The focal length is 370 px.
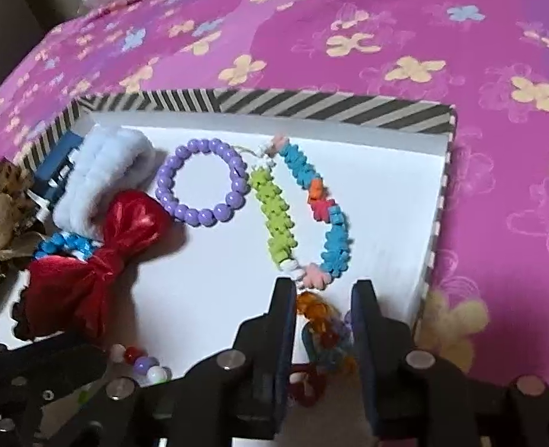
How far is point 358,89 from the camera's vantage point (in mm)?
235

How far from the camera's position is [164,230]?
0.203 meters

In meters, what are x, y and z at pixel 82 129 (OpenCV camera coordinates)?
(-0.192, -0.088, 0.313)

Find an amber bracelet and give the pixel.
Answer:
(321, 322)

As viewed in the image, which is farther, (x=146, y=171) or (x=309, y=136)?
(x=146, y=171)

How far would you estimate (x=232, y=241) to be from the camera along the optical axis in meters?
0.191

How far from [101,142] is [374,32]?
23.7cm

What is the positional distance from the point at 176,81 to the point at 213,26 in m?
0.130

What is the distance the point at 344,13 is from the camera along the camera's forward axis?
11.78 inches

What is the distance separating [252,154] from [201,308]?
0.099 m

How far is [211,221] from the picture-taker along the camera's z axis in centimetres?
19.9

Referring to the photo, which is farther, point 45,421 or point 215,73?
point 215,73

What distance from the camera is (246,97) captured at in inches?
8.29

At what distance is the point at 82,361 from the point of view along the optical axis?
5.58 inches

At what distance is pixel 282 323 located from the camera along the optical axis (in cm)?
9.5

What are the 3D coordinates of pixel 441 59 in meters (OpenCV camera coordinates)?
(0.122, -0.122, 0.229)

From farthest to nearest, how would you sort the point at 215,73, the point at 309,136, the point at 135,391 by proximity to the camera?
the point at 215,73
the point at 309,136
the point at 135,391

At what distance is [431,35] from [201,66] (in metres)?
0.209
